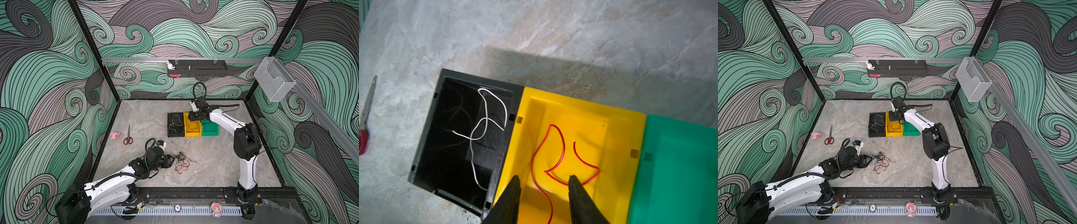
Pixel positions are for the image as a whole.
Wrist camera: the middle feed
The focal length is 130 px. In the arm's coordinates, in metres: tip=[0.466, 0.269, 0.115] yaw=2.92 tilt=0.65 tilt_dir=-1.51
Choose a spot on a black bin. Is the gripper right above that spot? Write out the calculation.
Black bin: pixel (440, 116)
Where the gripper would land: (556, 155)
Gap right in the picture ≈ -0.148 m
Gap up in the picture ≈ 0.055 m
Picture right, in the arm's axes = (cos(yaw), sin(yaw)) = (cos(2.92), sin(2.92)) = (-0.976, 0.220)
Picture up, in the arm's axes = (-sin(yaw), cos(yaw)) = (-0.220, -0.976)
Move = gap right × picture right + gap up × picture up = -0.148 × (-0.976, 0.220) + 0.055 × (-0.220, -0.976) = (0.132, -0.086) m
Goal = tip + move = (0.466, 0.269) + (0.132, -0.086) = (0.598, 0.183) m
Distance to move = √(0.132² + (-0.086)²) = 0.158 m
Lined up (within 0.02 m)? 0.158 ≥ 0.02, so no
